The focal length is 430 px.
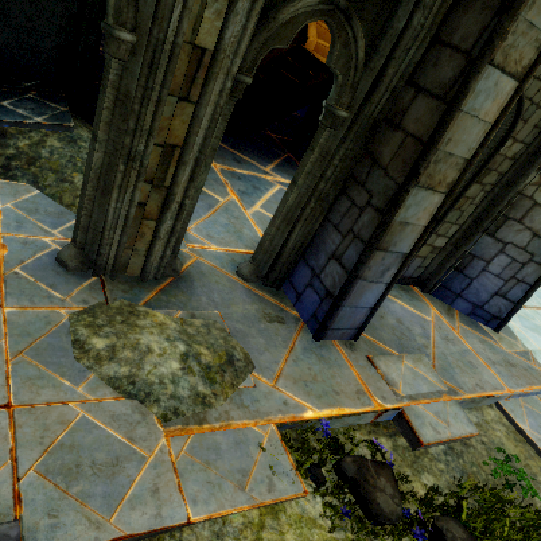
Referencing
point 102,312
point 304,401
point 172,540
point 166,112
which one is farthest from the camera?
point 304,401

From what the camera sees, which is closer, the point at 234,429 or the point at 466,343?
the point at 234,429

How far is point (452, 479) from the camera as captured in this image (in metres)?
4.69

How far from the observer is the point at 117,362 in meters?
3.54

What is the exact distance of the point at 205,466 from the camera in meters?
3.20

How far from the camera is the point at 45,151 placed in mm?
5563

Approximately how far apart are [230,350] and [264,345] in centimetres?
53

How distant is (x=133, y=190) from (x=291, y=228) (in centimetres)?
208

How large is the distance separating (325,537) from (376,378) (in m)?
2.24

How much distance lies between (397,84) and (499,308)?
188 inches

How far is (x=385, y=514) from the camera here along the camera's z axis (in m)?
3.64

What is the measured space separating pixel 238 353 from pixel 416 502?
7.48 ft

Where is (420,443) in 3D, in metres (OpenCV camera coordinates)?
(1.62, 1.91, 4.72)

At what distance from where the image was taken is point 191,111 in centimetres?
383

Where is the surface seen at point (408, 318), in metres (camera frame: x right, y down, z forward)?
(2.06, 0.77, 6.81)

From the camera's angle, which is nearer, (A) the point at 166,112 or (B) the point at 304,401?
(A) the point at 166,112

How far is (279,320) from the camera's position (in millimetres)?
5221

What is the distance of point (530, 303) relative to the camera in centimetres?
990

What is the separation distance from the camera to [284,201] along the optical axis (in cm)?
515

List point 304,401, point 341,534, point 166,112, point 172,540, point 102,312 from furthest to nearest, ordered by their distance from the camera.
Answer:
point 304,401 > point 102,312 > point 166,112 > point 341,534 > point 172,540

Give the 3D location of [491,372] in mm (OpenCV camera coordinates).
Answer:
(3210, 1534, 6608)

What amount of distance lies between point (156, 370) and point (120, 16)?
2.72 metres

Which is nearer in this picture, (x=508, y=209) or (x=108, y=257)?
(x=108, y=257)
